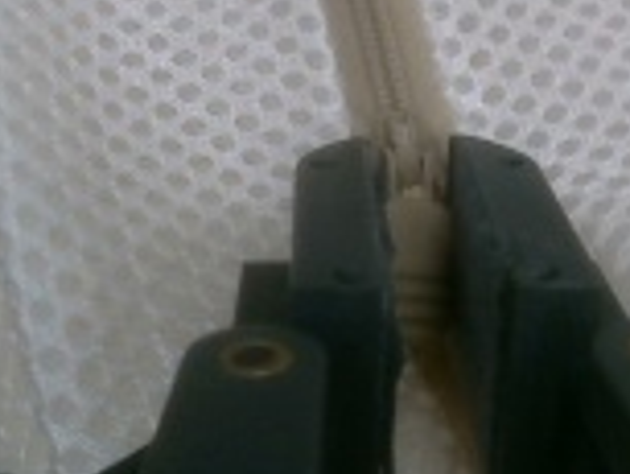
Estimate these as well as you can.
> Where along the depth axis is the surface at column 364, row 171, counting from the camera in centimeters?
Approximately 9cm
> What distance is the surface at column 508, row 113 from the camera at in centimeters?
Approximately 11cm
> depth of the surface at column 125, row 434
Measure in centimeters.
Approximately 10cm
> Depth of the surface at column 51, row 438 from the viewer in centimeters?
Approximately 10cm
